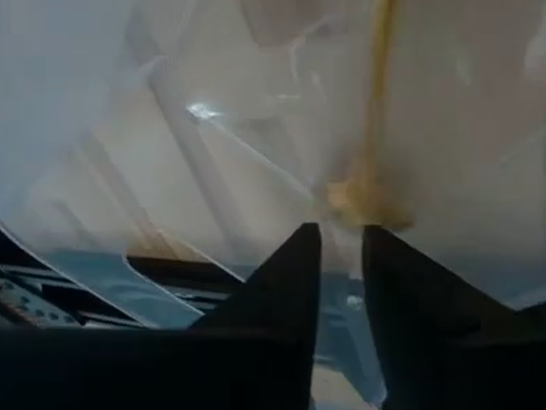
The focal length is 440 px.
I need to center on the gold spoon at pixel column 383, row 75. Shift left or right?
right

What depth does the camera see the gold spoon at pixel column 383, row 75 at? Give it in inches.
roughly 5.7 inches

